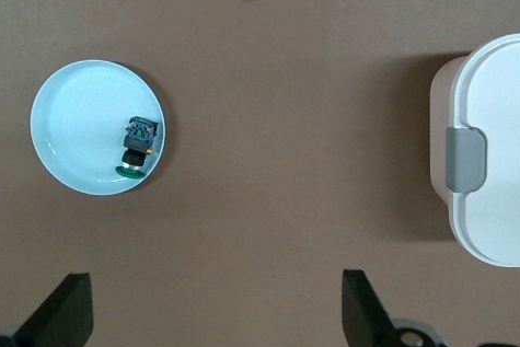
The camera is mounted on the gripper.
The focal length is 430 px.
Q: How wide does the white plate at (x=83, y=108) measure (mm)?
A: 181 millimeters
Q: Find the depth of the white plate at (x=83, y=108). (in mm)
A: 576 millimeters
